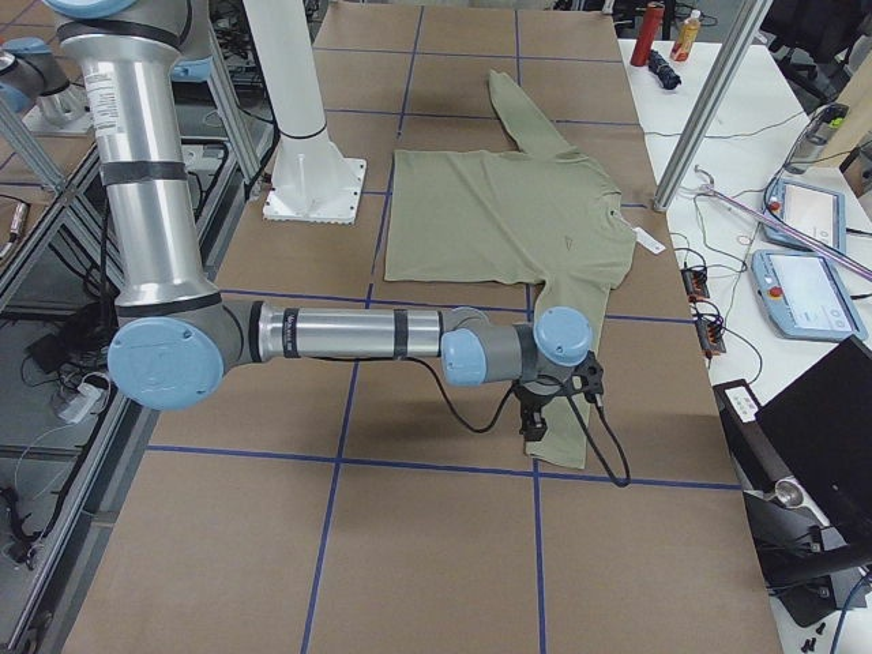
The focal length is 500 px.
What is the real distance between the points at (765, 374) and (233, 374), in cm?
127.9
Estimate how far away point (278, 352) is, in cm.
74.8
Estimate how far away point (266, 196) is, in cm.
145.2
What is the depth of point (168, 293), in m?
0.570
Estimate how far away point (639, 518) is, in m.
0.957
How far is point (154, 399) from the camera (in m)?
0.582
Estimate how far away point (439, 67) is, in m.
1.881
